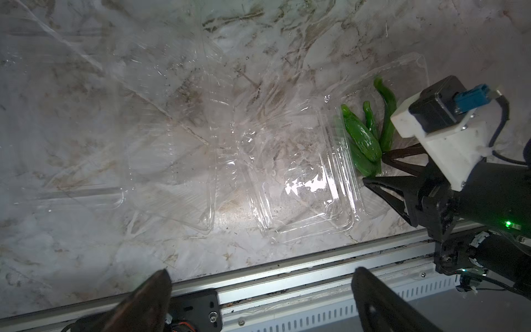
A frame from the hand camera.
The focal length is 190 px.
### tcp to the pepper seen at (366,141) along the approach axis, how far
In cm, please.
I'd say 19.3cm.

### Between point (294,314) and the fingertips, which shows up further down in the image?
In the image, point (294,314) appears further down.

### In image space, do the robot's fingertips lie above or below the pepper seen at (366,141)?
In the image, the robot's fingertips are below the pepper seen at (366,141).

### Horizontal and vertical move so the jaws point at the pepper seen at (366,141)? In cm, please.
Move 14.8cm to the right and 0.4cm up to align with the pepper seen at (366,141).

